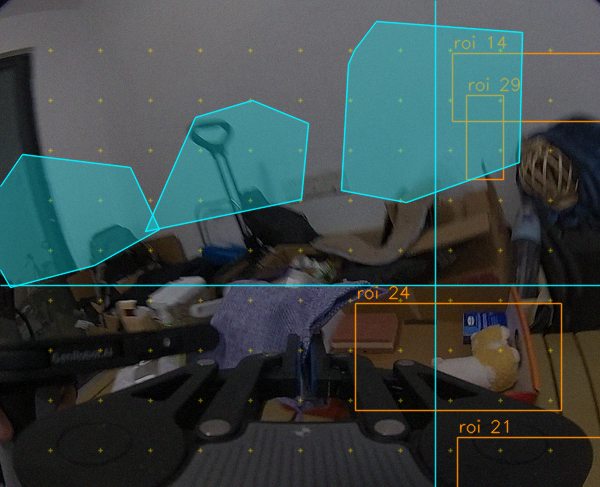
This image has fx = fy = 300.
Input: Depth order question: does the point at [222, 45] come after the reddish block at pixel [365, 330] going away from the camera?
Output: Yes
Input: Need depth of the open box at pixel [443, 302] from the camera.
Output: 44.3 cm
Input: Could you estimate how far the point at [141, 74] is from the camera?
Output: 121.5 cm
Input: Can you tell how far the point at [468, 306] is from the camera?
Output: 42.3 cm
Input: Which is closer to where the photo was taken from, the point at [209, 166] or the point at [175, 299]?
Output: The point at [175, 299]
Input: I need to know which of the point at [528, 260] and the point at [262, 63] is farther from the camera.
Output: The point at [262, 63]
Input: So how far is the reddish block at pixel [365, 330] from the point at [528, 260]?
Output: 35.6 cm
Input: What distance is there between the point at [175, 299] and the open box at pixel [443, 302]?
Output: 52.8 cm
